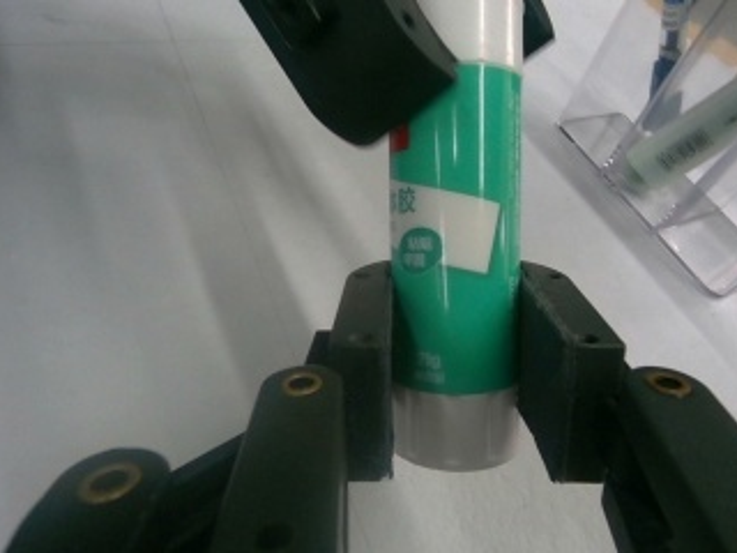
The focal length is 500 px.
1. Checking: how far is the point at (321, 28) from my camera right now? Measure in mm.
about 80 mm
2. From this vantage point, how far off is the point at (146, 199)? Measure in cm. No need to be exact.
about 19 cm
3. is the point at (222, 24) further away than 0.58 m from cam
no
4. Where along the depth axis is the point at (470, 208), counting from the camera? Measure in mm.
about 88 mm
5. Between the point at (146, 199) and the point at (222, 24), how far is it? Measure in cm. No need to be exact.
about 13 cm
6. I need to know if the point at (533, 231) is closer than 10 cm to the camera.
no
